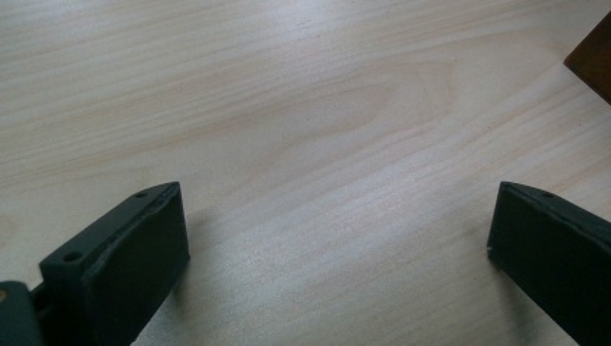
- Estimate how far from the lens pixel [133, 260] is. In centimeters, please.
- 6.3 centimeters
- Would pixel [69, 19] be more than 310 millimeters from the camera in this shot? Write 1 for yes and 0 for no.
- 0
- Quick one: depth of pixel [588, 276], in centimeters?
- 5.8 centimeters
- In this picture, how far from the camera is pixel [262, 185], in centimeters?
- 10.9 centimeters
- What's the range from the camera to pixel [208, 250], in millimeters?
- 98 millimeters
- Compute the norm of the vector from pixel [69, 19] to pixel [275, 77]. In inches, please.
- 4.2 inches
